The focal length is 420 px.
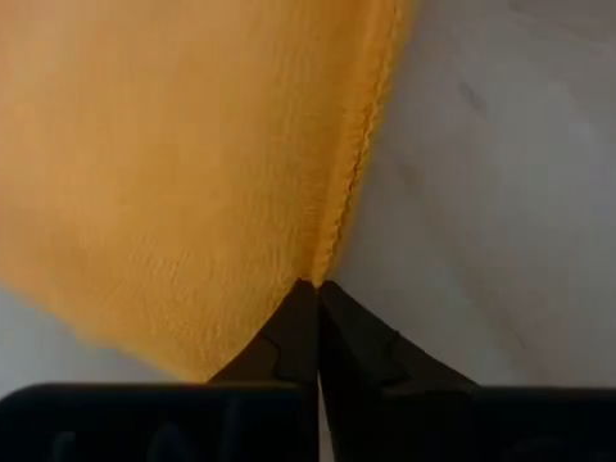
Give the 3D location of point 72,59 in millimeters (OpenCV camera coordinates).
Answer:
(-66, -48, 113)

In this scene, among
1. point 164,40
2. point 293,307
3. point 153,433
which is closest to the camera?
point 153,433

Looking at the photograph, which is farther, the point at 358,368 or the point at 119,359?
the point at 119,359

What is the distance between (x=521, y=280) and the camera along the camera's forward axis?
0.303ft

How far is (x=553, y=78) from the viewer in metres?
0.093

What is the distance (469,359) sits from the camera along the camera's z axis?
3.66 inches

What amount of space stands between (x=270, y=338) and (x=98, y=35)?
0.097m

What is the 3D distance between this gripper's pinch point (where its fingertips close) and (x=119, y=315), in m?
0.057

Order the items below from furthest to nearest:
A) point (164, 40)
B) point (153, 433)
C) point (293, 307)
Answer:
1. point (164, 40)
2. point (293, 307)
3. point (153, 433)

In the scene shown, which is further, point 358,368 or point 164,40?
point 164,40

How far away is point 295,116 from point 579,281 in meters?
0.074

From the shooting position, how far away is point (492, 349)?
0.303ft

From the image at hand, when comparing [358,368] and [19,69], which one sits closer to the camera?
[358,368]

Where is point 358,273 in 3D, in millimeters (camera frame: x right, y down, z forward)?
(12, 10, 97)

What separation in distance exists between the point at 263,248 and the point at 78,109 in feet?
0.217

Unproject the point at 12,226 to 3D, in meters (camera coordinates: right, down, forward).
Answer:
(-0.088, -0.001, 0.117)

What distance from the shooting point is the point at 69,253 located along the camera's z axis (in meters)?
0.116

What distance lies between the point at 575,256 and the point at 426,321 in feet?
0.111

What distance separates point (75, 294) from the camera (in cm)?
11.6

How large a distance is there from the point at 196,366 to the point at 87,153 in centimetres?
6.7

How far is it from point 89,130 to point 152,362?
6.8cm

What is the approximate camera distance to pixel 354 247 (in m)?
0.098

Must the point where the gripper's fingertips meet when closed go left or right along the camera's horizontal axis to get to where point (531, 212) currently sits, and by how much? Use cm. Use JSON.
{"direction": "right", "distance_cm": 4.5}

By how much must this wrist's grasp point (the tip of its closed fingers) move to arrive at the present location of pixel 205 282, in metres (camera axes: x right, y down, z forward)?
(-0.031, -0.006, 0.001)

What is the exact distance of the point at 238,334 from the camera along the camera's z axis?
0.361 ft

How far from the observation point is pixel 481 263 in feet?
0.307
